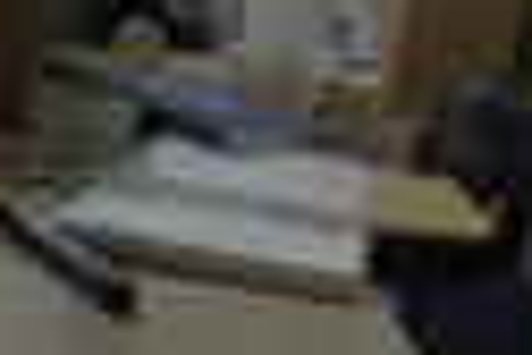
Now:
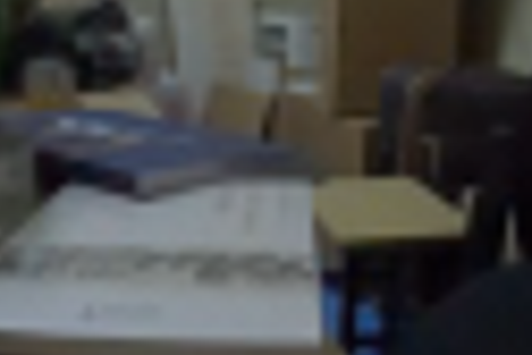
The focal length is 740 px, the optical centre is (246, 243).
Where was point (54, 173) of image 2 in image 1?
[153, 120]
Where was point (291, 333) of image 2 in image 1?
[344, 266]
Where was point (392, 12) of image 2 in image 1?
[457, 23]
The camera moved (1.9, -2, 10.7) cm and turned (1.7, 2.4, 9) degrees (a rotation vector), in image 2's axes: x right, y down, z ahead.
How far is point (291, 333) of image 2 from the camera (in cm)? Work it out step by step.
In image 1: (344, 266)
Lens distortion: small
Without the rotation = (344, 266) rotated by (-1.7, -2.4, -9) degrees = (317, 275)
Parallax in y = 275 - 333 = -58 px
Pixels from centre = 275 - 243 = 32 px
Depth = (focal length × move down - pixels from centre × move ahead) / parallax = (740 × (-2) - 32 × 10.7) / (-58) = (-1480 - 342.4) / (-58) = -1822.4 / (-58) = 31.4 cm
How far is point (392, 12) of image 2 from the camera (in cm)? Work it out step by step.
In image 1: (457, 23)
Lens distortion: too large to triangulate
Depth ≈ 201.7 cm
